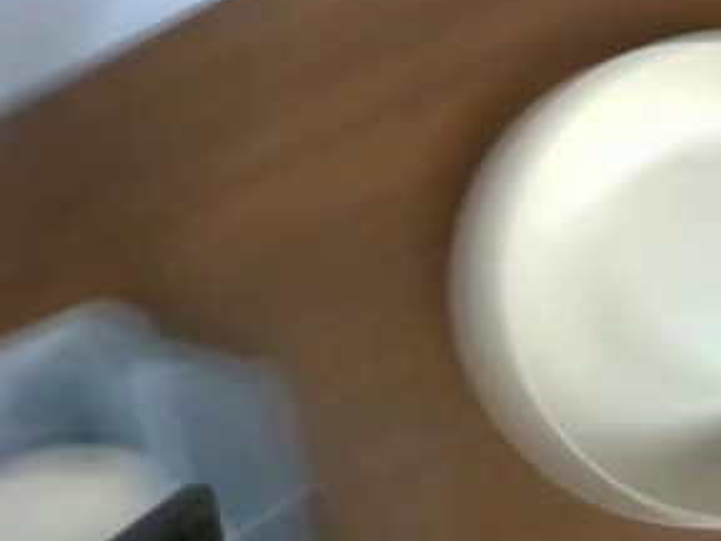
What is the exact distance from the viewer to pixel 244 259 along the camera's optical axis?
1.480 ft

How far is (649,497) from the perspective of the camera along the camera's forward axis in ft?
1.176

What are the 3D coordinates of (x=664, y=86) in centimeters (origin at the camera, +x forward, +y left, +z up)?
(36.7, -14.5, 8.8)

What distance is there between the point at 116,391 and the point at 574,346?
0.249m

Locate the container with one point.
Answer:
[108,384]

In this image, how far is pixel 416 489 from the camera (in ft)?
1.317

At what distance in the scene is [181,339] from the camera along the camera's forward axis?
460mm

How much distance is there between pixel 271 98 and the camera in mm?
456

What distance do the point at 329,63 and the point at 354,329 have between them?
0.145 metres

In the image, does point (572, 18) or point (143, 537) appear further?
point (572, 18)

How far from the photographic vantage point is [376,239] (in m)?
0.423

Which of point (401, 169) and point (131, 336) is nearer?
point (401, 169)

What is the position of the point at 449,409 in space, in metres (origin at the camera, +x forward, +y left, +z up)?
(0.400, -0.045, -0.068)

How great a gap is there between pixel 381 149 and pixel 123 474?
21.3 cm

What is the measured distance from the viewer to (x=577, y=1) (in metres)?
0.396

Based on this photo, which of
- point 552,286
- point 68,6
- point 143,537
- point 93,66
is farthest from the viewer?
point 93,66

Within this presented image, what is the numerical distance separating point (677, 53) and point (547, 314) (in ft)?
0.456

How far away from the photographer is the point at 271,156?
0.452 m
